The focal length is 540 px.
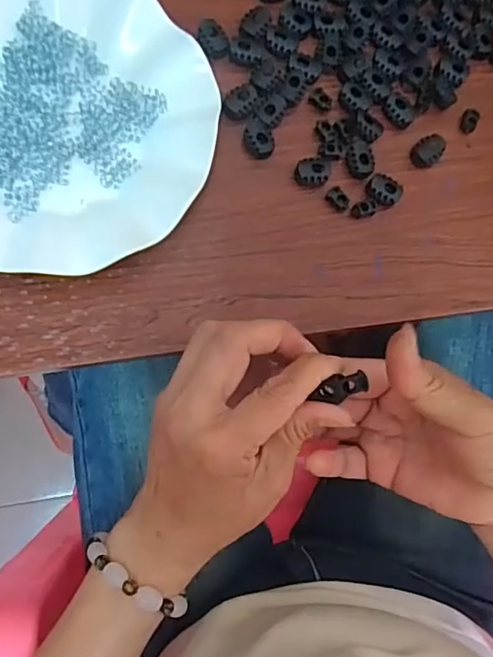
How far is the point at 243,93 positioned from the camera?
13.78 inches

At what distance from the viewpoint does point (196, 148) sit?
1.067 ft

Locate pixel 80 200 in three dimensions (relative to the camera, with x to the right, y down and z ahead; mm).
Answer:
(-97, -74, 320)

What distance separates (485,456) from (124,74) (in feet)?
0.97

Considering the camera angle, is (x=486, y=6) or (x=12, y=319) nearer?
(x=12, y=319)

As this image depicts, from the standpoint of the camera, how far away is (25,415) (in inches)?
31.14

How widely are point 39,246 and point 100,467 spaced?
0.605 ft

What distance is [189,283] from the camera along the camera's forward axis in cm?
33.0

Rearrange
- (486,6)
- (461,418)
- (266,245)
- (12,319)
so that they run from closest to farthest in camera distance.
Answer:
(461,418), (12,319), (266,245), (486,6)

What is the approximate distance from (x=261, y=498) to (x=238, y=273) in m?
0.14

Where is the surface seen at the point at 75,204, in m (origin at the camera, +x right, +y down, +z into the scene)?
(-0.099, -0.071, 0.319)

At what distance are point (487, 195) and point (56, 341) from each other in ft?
0.97

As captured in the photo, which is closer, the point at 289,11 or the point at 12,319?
the point at 12,319

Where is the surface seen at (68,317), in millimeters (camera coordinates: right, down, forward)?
(-105, -6, 316)

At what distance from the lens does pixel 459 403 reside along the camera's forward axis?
253 mm

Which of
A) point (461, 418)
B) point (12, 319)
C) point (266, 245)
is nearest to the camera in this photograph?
point (461, 418)

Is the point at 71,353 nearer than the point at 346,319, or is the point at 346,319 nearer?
the point at 71,353

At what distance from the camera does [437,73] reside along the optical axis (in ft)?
1.24

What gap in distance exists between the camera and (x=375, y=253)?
35.4 cm

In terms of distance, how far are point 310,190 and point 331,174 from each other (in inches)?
0.68

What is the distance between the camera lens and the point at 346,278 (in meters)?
0.35

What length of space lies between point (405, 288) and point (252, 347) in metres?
0.15

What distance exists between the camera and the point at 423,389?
0.25 metres
